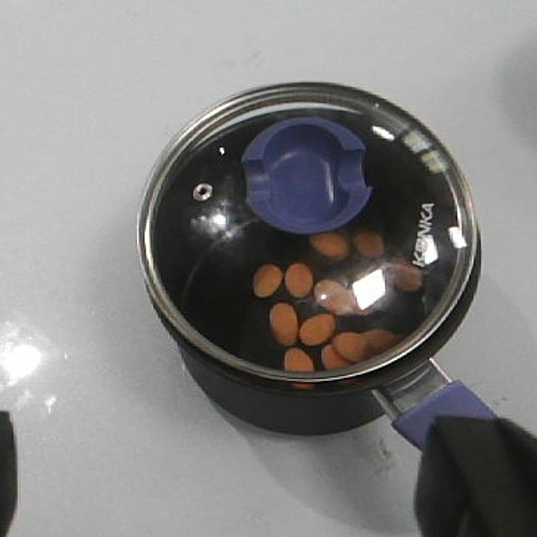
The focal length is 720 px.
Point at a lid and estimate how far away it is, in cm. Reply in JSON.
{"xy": [307, 226], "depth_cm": 31.4}
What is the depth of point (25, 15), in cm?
59.5
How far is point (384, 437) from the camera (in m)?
0.409
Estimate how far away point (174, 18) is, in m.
0.580
